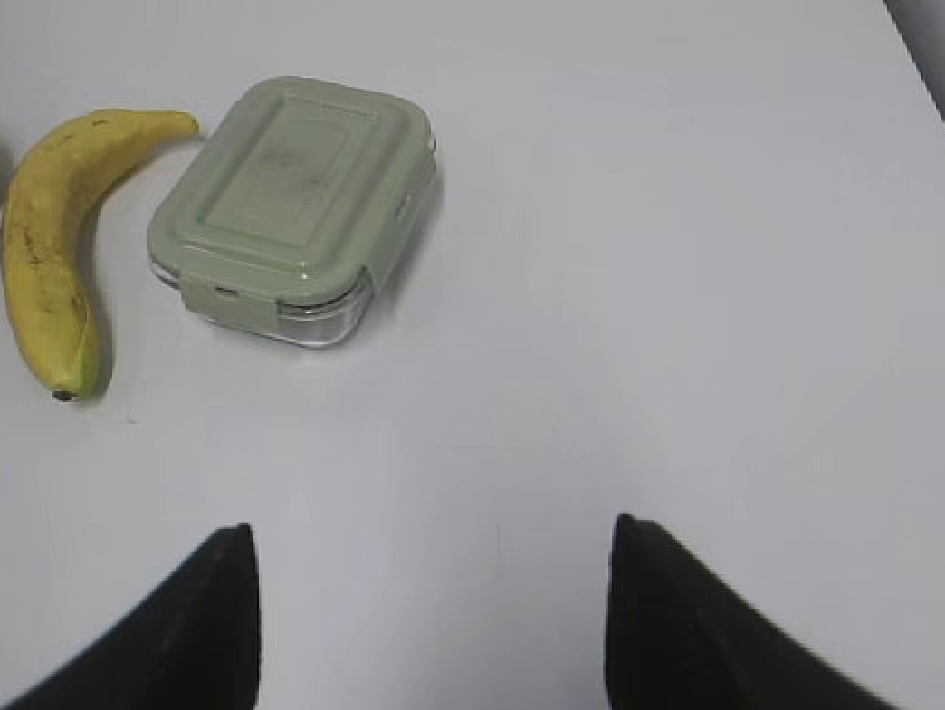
Compared to 200 mm, is the lunch box at (295, 205) wider? No
what is distance of the lunch box at (295, 205) to the camera
Report lengths in mm. Approx. 401 mm
